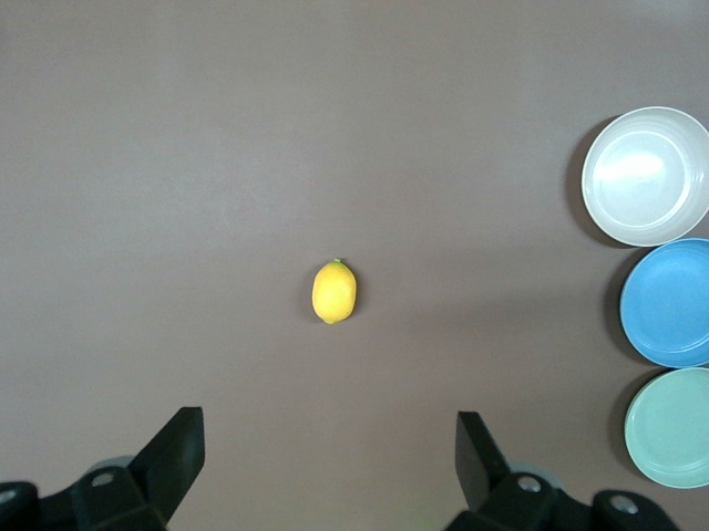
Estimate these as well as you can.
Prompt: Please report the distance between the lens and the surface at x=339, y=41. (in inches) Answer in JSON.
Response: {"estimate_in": 24}

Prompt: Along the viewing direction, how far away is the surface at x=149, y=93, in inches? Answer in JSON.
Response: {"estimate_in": 24}

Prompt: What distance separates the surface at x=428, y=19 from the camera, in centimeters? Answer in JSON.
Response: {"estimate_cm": 61}

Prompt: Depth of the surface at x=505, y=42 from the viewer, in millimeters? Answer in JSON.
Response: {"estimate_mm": 613}

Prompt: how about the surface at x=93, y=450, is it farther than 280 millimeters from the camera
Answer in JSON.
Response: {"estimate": true}

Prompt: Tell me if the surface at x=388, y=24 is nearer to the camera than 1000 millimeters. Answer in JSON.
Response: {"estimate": true}

